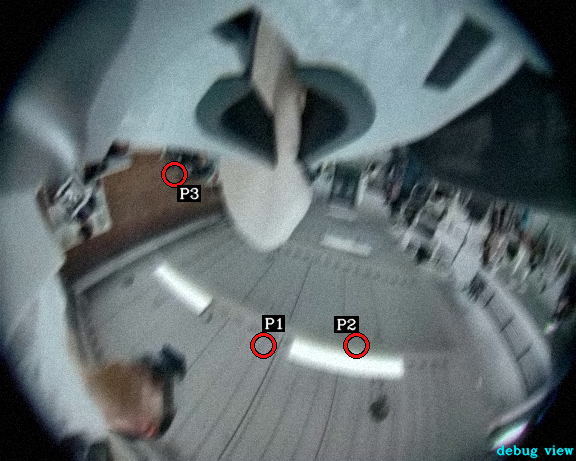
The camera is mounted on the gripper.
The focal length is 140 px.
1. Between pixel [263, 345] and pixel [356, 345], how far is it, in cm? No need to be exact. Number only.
107
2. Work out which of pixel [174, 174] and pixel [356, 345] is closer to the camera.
pixel [356, 345]
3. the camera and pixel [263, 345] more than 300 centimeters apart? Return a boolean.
False
